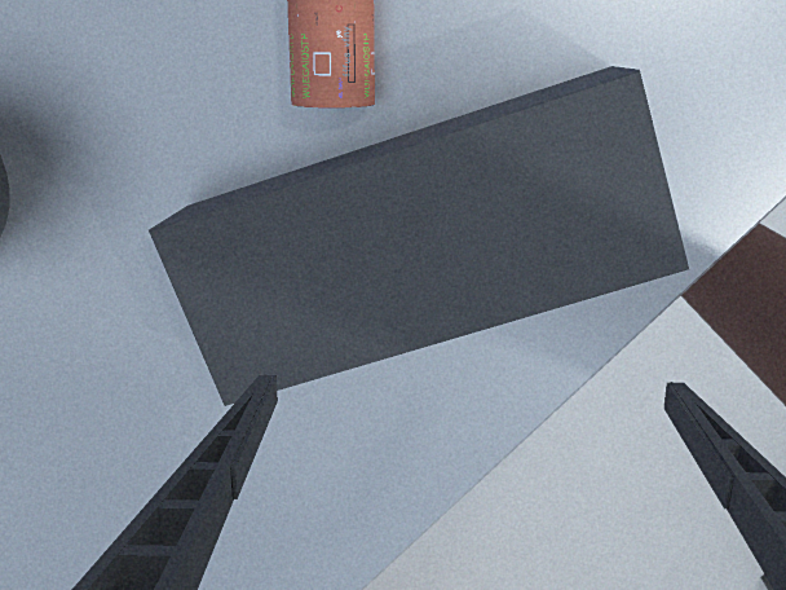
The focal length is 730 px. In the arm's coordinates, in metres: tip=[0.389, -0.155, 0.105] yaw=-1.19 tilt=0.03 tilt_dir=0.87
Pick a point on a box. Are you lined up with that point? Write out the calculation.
Box: at (427, 236)
Going straight down, the gripper lands at: (459, 258)
Gap right in the image ≈ -0.012 m
Gap up in the image ≈ 0.009 m
Image right, in the arm's axes = (cos(yaw), sin(yaw)) = (cos(-1.19), sin(-1.19)) = (0.372, -0.928)
Image up, in the arm's axes = (-sin(yaw), cos(yaw)) = (0.928, 0.372)
Move = gap right · image right + gap up · image up = -0.012 · (0.372, -0.928) + 0.009 · (0.928, 0.372) = (0.004, 0.014) m
Goal = tip + move = (0.389, -0.155) + (0.004, 0.014) = (0.393, -0.141) m
Distance to move = √(0.004² + 0.014²) = 0.015 m
Lined up (within 0.02 m)? 0.015 < 0.02, so yes
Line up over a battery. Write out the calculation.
Battery: at (331, 21)
Going straight down, the gripper lands at: (459, 258)
Gap right in the image ≈ -0.048 m
Gap up in the image ≈ 0.086 m
Image right, in the arm's axes = (cos(yaw), sin(yaw)) = (cos(-1.19), sin(-1.19)) = (0.372, -0.928)
Image up, in the arm's axes = (-sin(yaw), cos(yaw)) = (0.928, 0.372)
Move = gap right · image right + gap up · image up = -0.048 · (0.372, -0.928) + 0.086 · (0.928, 0.372) = (0.062, 0.077) m
Goal = tip + move = (0.389, -0.155) + (0.062, 0.077) = (0.451, -0.078) m
Distance to move = √(0.062² + 0.077²) = 0.099 m
Lined up before moving (within 0.02 m)? 0.099 ≥ 0.02, so no
